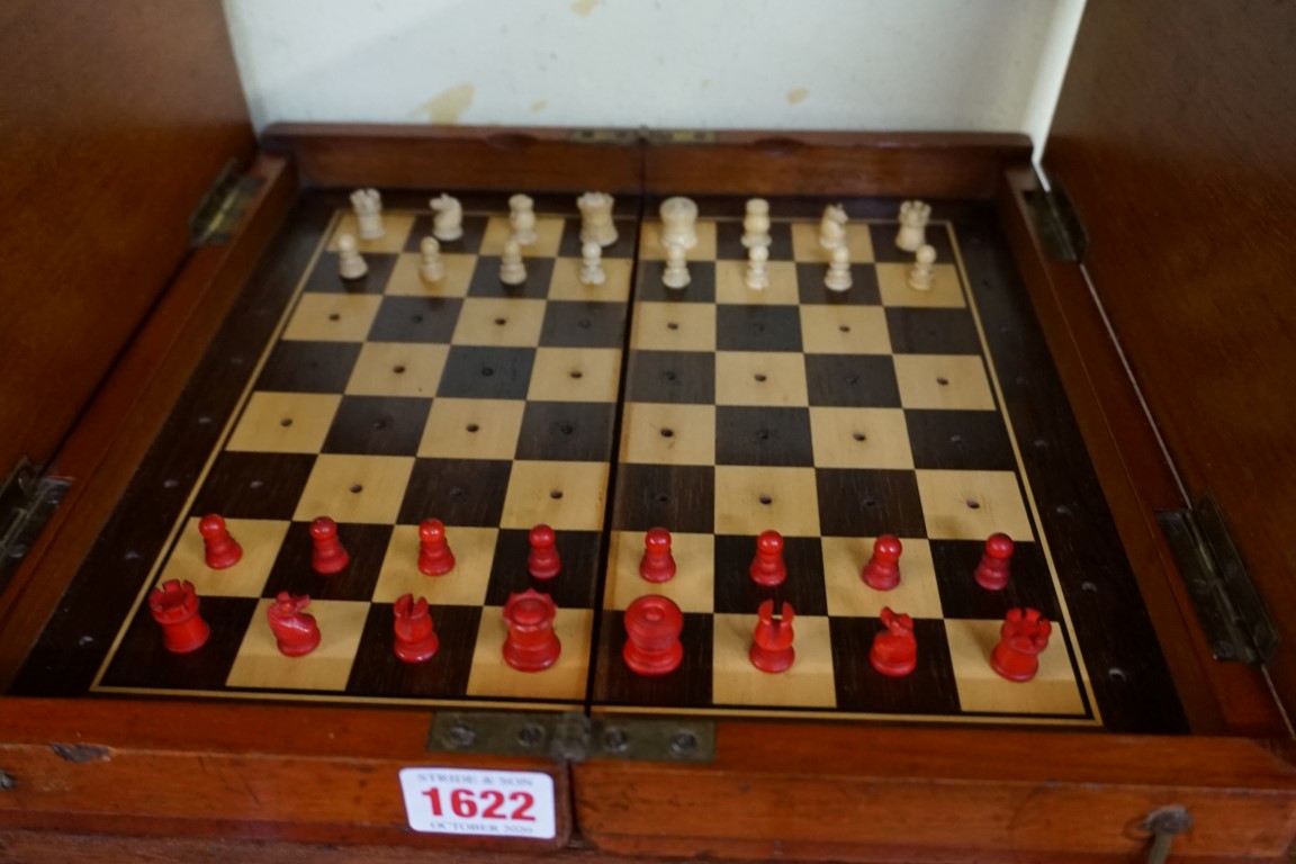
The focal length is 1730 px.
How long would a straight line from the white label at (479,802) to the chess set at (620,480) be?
The direct distance between the white label at (479,802) and the chess set at (620,480) works out to 105 millimeters.
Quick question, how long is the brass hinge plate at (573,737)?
The length of the brass hinge plate at (573,737) is about 59 millimeters.
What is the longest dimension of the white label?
The estimate for the length of the white label is 31 millimeters.
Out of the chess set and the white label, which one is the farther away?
Between the chess set and the white label, the more distant from the lens is the chess set.
